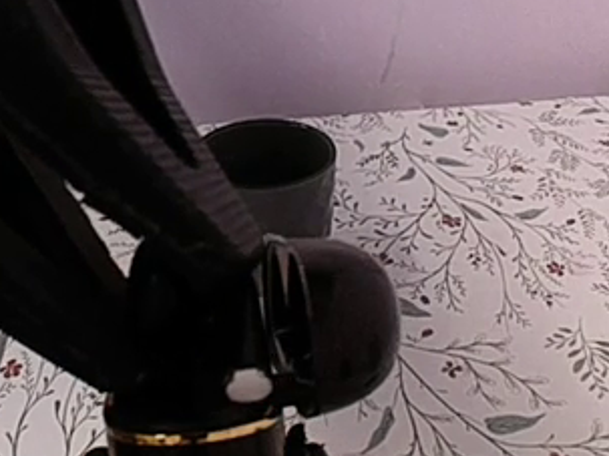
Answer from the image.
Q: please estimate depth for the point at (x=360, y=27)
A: 69.5 centimeters
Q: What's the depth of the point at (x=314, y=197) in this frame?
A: 40.7 centimeters
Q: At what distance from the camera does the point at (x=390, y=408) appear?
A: 36.8 centimeters
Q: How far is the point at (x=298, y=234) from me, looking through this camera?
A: 41.9 centimeters
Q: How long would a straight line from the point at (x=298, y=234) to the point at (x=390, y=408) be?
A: 12.0 centimeters
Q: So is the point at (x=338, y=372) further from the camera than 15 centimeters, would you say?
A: no
